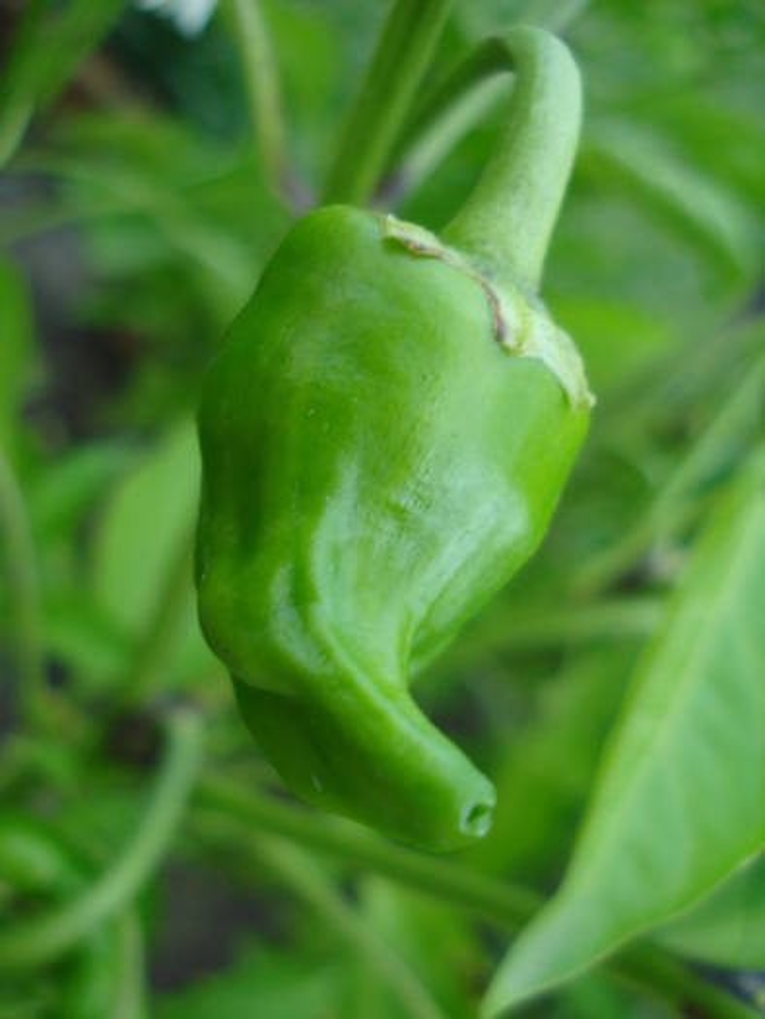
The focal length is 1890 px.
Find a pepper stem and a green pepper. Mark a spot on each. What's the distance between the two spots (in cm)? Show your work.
Pepper stem: pixel (523, 158), depth ~ 17.1 cm
Green pepper: pixel (389, 466), depth ~ 15.8 cm
Gap across the image ~ 3.1 cm
Depth gap = 17.1 - 15.8 = 1.3 cm
Distance = sqrt(gap across the image**2 + depth gap**2) = sqrt(3.1**2 + 1.3**2) = 3.4 cm
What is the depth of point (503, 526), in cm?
16.2
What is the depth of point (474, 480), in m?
0.16
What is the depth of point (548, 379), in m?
0.17
